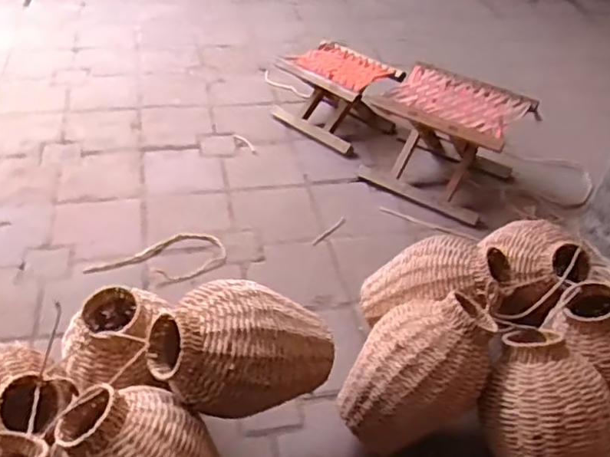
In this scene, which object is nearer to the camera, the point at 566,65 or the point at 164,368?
the point at 164,368

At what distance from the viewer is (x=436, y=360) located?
85.6 centimetres

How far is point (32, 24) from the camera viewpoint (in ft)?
7.32

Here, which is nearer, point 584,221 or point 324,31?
point 584,221

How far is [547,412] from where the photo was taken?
83.9cm

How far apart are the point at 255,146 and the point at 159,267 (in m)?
0.54

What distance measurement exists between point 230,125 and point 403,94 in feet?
1.75

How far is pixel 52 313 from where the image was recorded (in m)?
1.19

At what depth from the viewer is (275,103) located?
74.12 inches

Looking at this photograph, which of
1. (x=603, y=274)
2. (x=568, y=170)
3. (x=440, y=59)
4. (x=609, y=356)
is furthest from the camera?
(x=440, y=59)

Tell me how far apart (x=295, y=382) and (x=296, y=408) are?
0.26m

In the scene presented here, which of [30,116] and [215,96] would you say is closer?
[30,116]

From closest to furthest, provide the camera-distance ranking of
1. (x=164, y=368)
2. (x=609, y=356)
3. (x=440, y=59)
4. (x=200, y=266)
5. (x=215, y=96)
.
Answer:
1. (x=164, y=368)
2. (x=609, y=356)
3. (x=200, y=266)
4. (x=215, y=96)
5. (x=440, y=59)

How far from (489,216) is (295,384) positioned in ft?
2.76

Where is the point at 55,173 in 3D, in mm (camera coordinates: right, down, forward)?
(-631, -139, 1516)

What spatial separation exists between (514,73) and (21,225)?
5.742ft

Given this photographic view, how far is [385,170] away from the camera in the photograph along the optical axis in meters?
1.62

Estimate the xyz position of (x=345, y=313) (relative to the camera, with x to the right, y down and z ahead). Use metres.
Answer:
(0.082, 0.174, 1.240)

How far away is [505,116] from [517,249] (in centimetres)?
48.1

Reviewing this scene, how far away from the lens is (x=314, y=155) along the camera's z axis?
1672 millimetres

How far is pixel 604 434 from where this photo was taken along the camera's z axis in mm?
847

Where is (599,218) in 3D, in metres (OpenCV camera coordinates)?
(0.709, -0.025, 1.496)

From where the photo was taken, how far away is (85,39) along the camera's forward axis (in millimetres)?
2116
